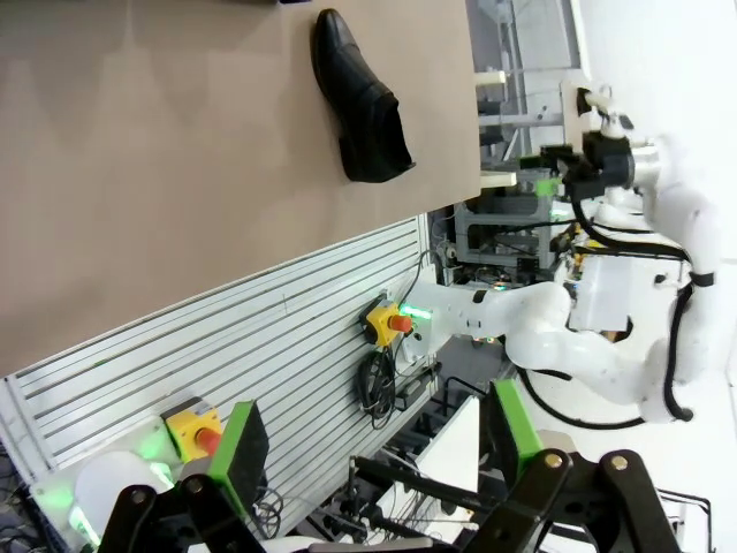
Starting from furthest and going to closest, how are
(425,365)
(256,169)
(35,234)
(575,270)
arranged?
(575,270)
(425,365)
(256,169)
(35,234)

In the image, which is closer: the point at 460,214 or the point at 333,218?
the point at 333,218

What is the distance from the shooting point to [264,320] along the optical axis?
712 millimetres

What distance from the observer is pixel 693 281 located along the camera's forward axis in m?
0.544

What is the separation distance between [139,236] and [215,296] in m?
0.250

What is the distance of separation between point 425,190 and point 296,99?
38.1cm

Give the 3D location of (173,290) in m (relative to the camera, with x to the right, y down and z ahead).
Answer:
(-0.217, 0.009, 0.426)

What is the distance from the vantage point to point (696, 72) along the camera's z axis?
98.95 inches

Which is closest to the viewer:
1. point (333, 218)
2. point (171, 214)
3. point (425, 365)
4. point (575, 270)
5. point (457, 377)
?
point (171, 214)

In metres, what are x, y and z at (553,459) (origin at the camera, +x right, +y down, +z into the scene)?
(0.052, 0.050, 0.104)

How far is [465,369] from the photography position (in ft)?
11.139

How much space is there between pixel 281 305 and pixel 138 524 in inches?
26.23

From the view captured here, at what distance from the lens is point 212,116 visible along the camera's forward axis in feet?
1.421

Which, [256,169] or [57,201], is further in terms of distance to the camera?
[256,169]

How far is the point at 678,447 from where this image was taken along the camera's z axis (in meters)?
2.616

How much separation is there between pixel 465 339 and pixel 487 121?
1.726 m

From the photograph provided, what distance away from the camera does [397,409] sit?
1082 millimetres

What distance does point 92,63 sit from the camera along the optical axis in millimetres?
304

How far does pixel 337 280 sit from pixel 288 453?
1.215ft

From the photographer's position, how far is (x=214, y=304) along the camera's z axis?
2.056 feet

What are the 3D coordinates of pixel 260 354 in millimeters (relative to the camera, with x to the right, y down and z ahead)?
(-194, 126, 715)

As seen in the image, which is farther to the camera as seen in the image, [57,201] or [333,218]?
[333,218]

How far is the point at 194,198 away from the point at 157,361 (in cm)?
26.3
